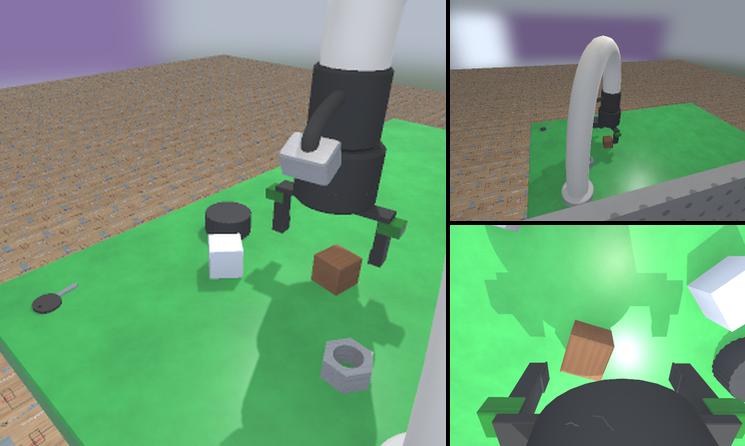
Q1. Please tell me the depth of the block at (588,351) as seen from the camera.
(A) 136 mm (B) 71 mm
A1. (A) 136 mm

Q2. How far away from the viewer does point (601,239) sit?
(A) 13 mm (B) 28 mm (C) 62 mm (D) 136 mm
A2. (D) 136 mm

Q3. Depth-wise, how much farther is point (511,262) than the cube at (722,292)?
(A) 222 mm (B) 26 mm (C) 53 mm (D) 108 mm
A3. (B) 26 mm

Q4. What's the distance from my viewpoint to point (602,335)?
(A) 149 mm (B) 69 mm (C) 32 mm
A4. (A) 149 mm

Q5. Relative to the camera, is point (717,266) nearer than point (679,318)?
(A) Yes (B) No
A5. (A) Yes

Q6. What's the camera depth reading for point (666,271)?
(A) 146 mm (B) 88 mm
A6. (A) 146 mm

